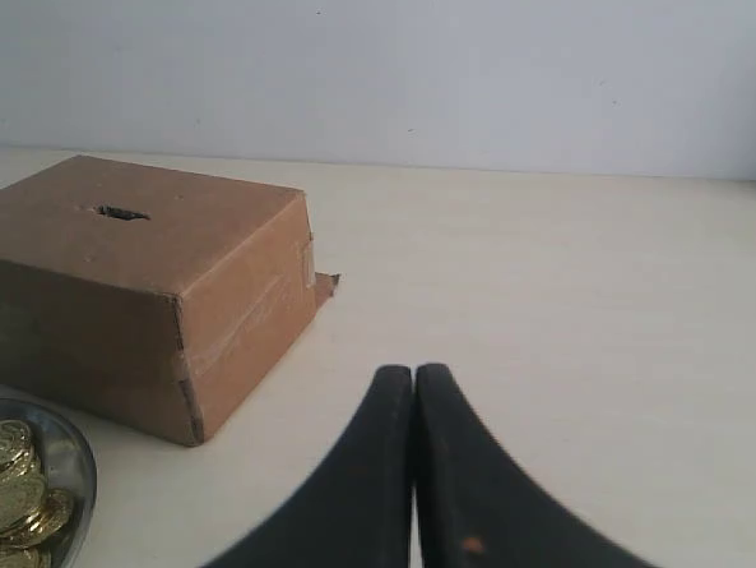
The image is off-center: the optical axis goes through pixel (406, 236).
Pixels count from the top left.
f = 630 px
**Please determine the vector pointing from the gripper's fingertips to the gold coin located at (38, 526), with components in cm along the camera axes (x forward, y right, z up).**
[19.7, -18.5, -11.1]

